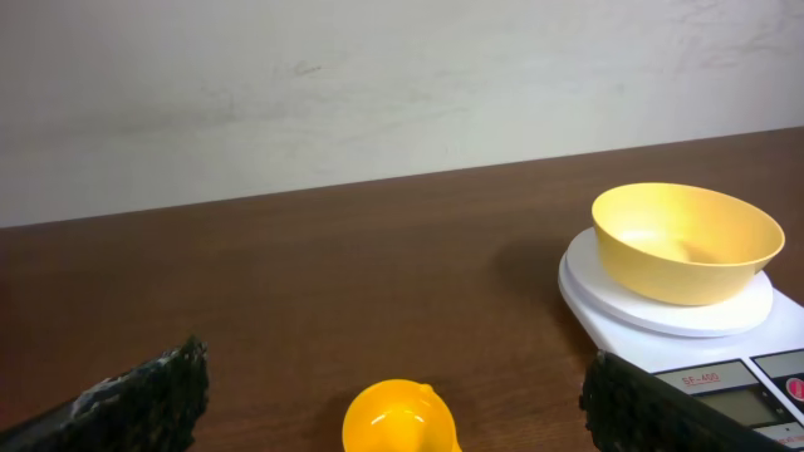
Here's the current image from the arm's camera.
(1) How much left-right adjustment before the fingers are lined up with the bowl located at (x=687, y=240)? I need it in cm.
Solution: right 24.2
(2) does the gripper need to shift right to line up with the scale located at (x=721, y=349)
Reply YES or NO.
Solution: YES
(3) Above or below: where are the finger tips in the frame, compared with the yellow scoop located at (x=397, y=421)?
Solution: above
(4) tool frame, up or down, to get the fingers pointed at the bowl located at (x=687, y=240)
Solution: down
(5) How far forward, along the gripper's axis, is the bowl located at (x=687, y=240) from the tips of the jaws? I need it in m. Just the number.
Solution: 0.233
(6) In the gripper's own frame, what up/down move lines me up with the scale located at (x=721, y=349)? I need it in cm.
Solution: down 12.0
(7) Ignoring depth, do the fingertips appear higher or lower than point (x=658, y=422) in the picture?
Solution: higher
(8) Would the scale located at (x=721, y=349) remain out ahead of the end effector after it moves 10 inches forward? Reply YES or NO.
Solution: NO
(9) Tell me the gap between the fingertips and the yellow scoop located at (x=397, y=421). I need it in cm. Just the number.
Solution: 17.8
